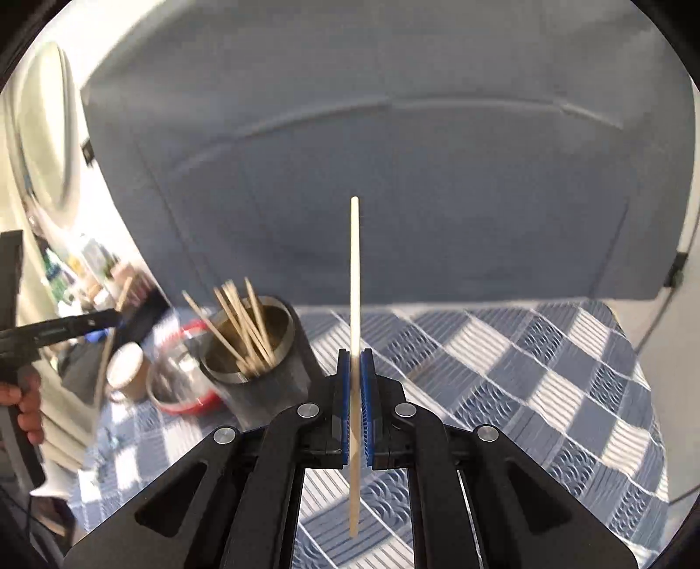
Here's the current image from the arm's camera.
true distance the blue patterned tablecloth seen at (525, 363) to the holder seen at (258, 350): 13.7 in
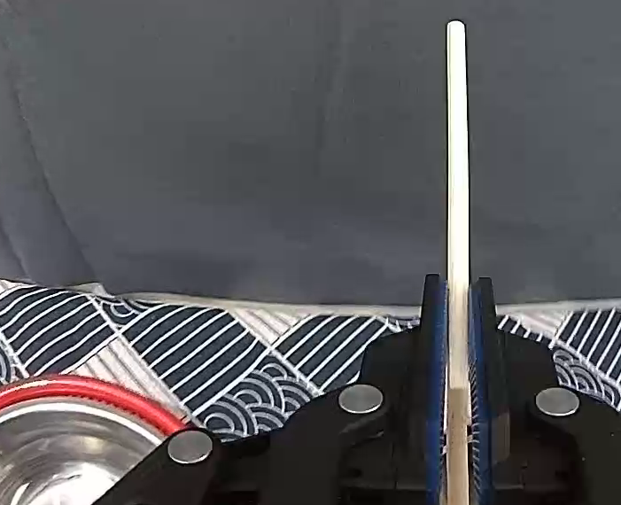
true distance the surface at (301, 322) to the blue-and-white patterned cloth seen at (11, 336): 8.2 in
